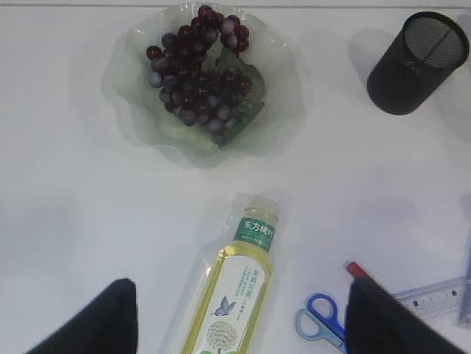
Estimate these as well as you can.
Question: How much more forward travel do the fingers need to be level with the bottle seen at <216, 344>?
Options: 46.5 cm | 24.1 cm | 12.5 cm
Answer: 24.1 cm

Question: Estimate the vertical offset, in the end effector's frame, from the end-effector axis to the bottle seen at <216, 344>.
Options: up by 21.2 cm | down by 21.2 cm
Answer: down by 21.2 cm

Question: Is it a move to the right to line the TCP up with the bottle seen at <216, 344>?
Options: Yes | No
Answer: No

